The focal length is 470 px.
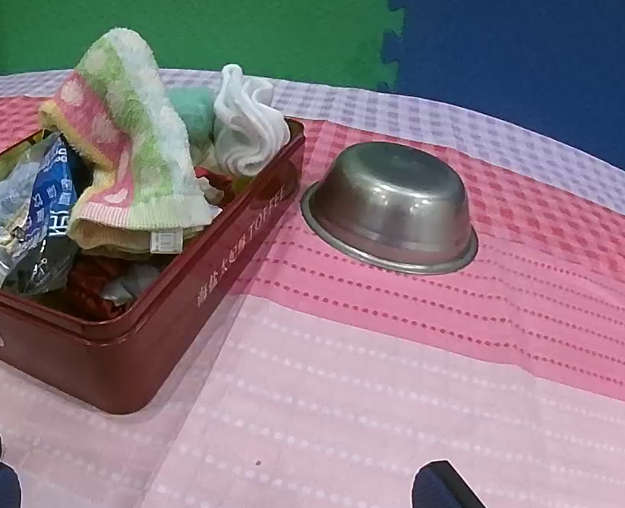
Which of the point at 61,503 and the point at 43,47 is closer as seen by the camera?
the point at 61,503

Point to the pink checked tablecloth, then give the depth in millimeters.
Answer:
(409, 392), 212 millimeters

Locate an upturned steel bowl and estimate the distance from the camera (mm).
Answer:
[391,208], 289 mm

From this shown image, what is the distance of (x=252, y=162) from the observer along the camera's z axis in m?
0.277

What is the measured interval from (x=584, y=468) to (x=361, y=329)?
140 millimetres

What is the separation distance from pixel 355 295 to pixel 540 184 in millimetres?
310

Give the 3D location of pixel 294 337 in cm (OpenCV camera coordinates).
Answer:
(-0.9, 4.1, 22.9)

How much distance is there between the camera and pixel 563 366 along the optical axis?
0.243 m

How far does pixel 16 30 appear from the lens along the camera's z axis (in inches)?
23.82

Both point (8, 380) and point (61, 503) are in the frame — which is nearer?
point (61, 503)

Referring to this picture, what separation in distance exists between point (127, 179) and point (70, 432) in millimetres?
120

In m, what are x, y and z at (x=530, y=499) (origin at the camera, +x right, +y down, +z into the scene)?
(0.102, 0.100, 0.171)

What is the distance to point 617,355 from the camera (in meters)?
0.258

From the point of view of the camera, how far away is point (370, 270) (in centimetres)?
28.5

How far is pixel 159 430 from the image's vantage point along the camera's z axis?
0.175 metres

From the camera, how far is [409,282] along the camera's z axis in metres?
0.281

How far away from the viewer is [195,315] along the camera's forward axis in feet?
0.688

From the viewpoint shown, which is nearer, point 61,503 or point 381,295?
point 61,503

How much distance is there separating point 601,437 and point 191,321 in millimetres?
223
